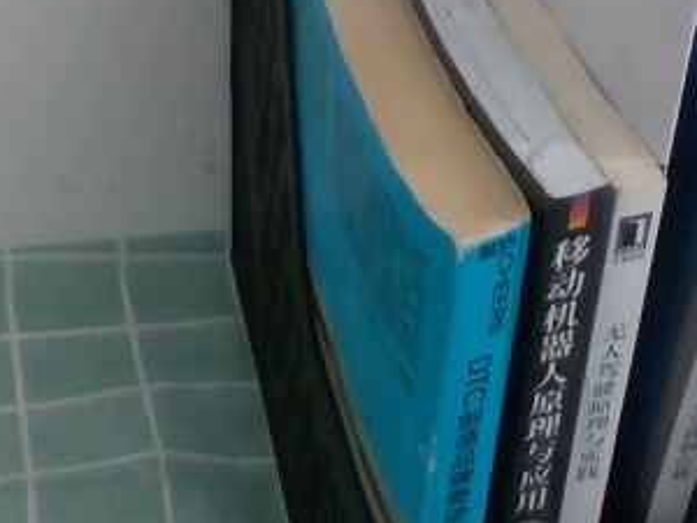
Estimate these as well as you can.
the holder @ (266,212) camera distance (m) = 0.54
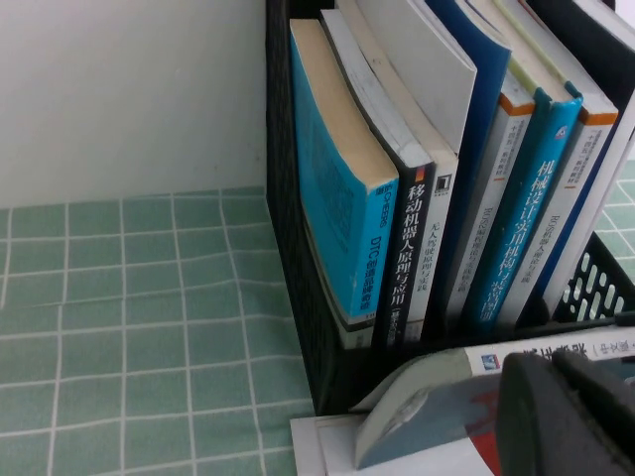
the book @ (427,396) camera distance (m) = 0.35
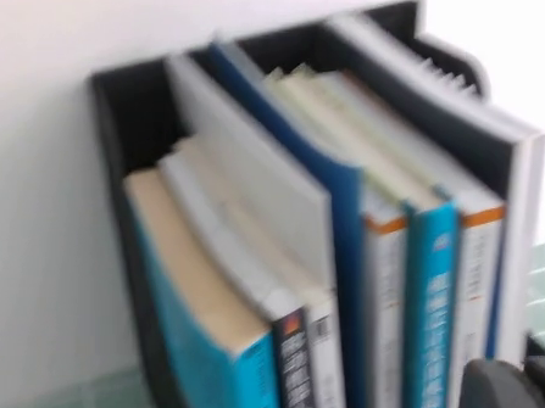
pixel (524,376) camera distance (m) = 0.11
